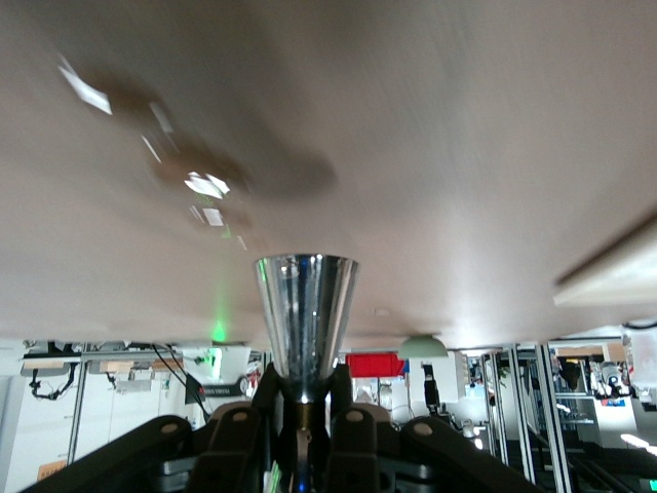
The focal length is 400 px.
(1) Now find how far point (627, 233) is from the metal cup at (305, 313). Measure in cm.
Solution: 19.7 cm
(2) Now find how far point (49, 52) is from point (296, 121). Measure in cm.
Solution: 5.7 cm
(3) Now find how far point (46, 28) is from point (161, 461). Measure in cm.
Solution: 10.3 cm
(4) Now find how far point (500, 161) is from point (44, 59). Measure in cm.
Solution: 13.0 cm
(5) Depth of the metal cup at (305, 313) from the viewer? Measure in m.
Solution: 0.131 m
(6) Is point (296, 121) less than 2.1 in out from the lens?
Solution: No
